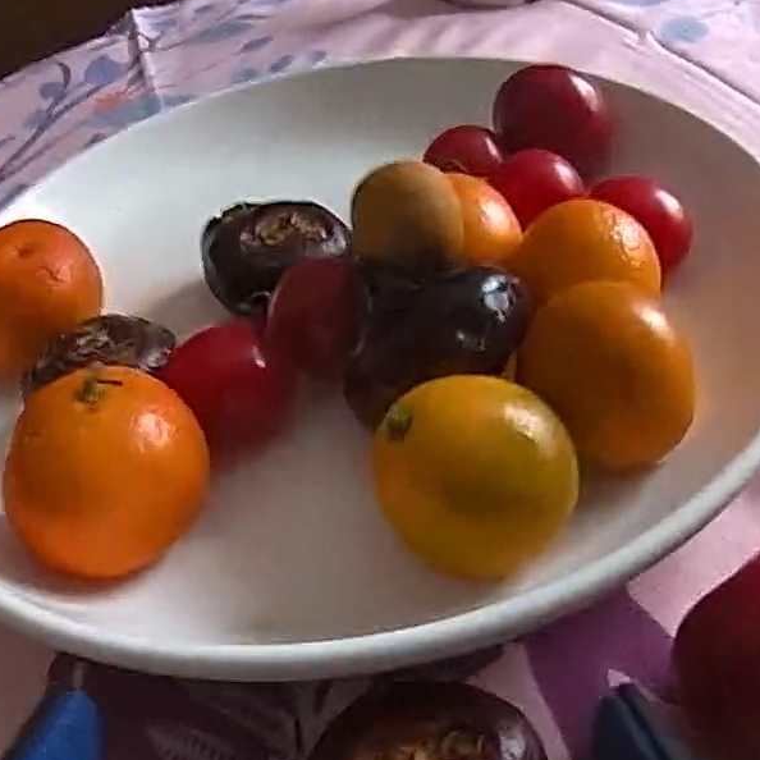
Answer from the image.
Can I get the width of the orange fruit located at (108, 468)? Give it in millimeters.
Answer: 42 mm
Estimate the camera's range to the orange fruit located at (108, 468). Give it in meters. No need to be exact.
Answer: 0.15 m
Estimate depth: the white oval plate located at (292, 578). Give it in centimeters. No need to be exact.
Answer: 16 cm
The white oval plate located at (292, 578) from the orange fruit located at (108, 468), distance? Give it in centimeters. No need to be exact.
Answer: 4 cm
